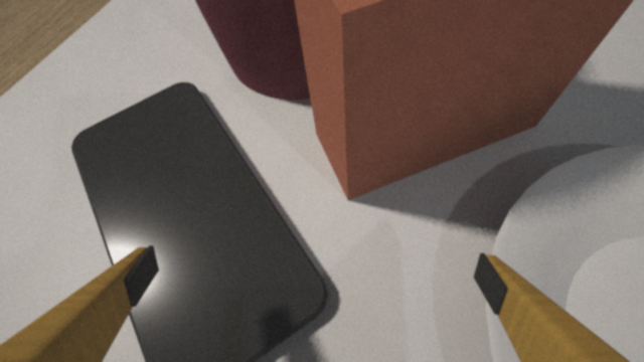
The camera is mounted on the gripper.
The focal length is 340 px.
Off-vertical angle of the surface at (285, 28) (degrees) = 4
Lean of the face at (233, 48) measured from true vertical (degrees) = 5
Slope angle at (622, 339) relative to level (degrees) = 0
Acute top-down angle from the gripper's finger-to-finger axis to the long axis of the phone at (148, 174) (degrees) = 55
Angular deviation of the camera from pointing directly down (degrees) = 28
